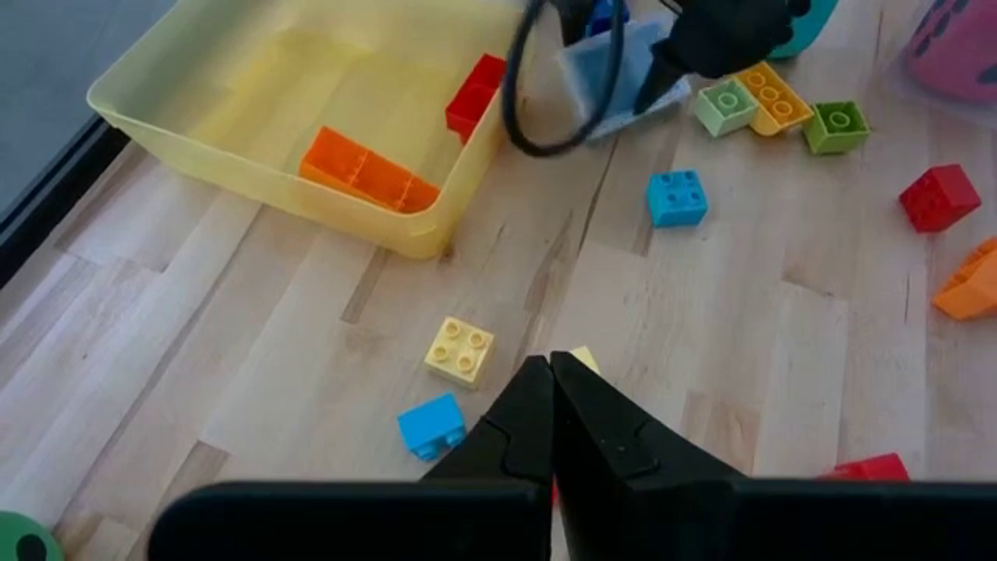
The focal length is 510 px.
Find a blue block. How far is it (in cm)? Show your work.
Location: (430, 426)
Edges: (405, 442), (461, 416)
Apparent size = √((461 - 405)² + (442 - 416)²) = 62 px
Actual size ≈ 3.2 cm
Depth = focal length · actual size / apparent size = 510 · 3.2 / 62 = 26.3 cm
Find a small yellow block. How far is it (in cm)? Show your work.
Location: (458, 352)
Edges: (448, 377), (471, 326)
Apparent size = √((471 - 448)² + (377 - 326)²) = 56 px
Actual size ≈ 3.3 cm
Depth = focal length · actual size / apparent size = 510 · 3.3 / 56 = 30.1 cm
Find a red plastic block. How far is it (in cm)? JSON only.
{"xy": [880, 468], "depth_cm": 25.3}
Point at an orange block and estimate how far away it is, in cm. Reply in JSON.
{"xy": [968, 296], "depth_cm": 30.3}
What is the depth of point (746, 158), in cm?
37.6
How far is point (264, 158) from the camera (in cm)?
38.3
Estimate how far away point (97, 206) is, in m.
0.367
